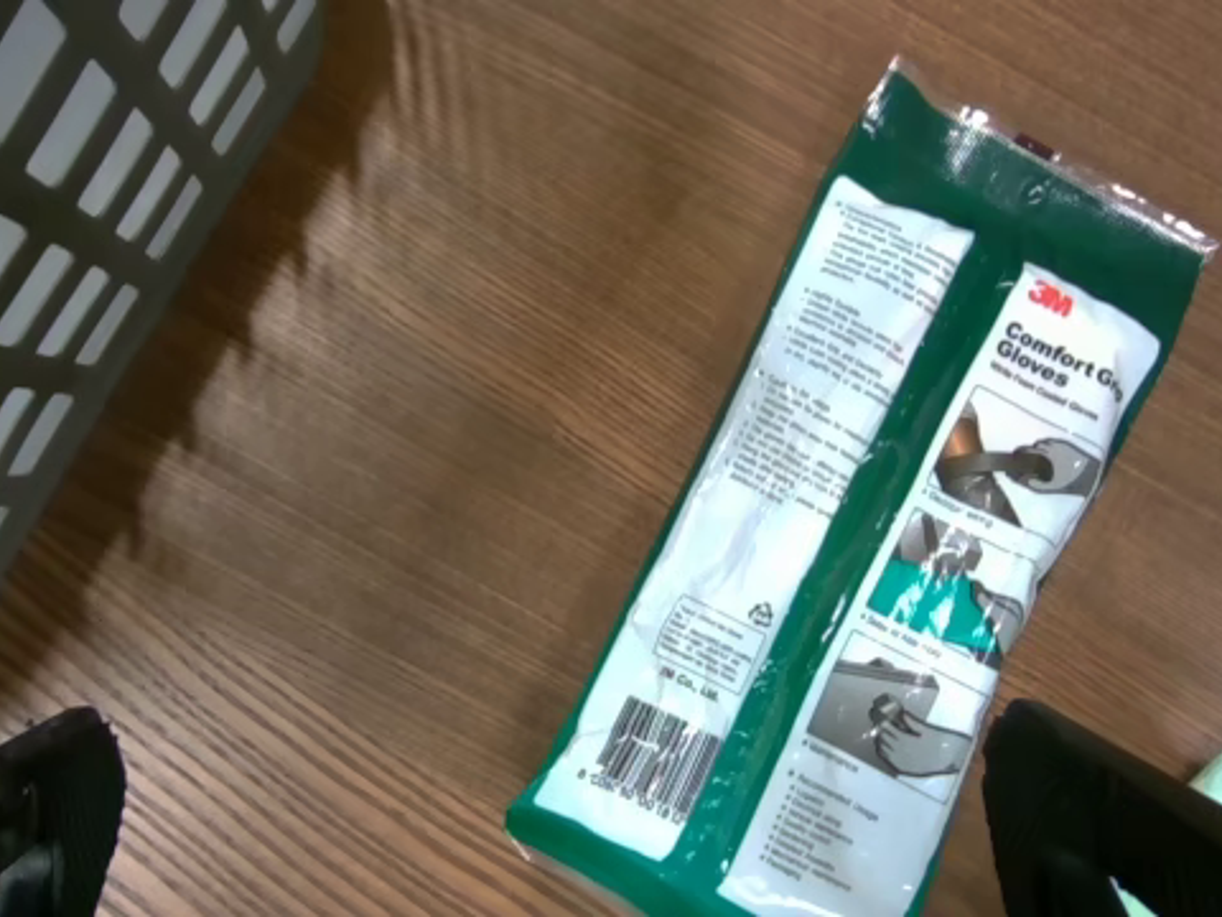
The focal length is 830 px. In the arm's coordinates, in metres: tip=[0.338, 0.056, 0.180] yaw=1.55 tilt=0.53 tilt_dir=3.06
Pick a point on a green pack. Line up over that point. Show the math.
Green pack: pixel (742, 790)
Where the gripper would land: (534, 599)
Error right in the picture ~ 0.069 m
Error up in the picture ~ -0.062 m
Picture right, in the arm's axes = (cos(yaw), sin(yaw)) = (cos(1.55), sin(1.55)) = (0.021, 1.000)
Picture up, in the arm's axes = (-sin(yaw), cos(yaw)) = (-1.000, 0.021)
Move = error right * picture right + error up * picture up = 0.069 * (0.021, 1.000) + (-0.062) * (-1.000, 0.021) = (0.063, 0.068) m
Target = tip + move = (0.338, 0.056) + (0.063, 0.068) = (0.401, 0.124) m
Distance to move = sqrt(0.063**2 + 0.068**2) = 0.093 m
Lined up already (within 0.02 m)? 0.093 >= 0.02, so no
